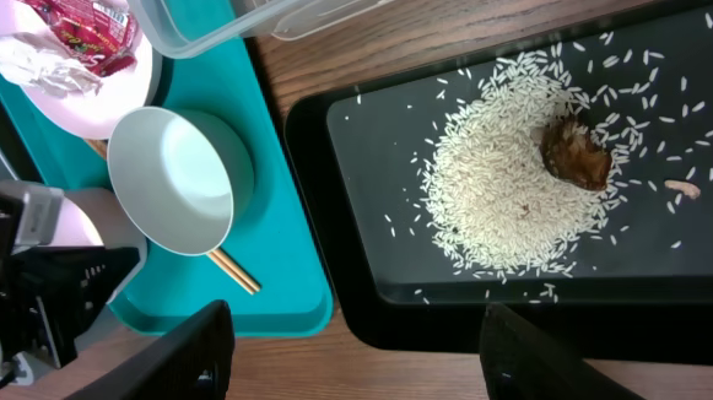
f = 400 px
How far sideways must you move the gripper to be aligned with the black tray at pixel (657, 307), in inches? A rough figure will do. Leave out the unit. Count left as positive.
-7
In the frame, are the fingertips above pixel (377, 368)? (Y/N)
Y.
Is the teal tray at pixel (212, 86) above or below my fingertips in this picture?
Above.
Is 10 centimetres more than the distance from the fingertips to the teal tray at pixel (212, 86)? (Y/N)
N.
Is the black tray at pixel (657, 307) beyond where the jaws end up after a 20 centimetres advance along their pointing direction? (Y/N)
N.
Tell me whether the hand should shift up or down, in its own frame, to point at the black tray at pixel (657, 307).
down
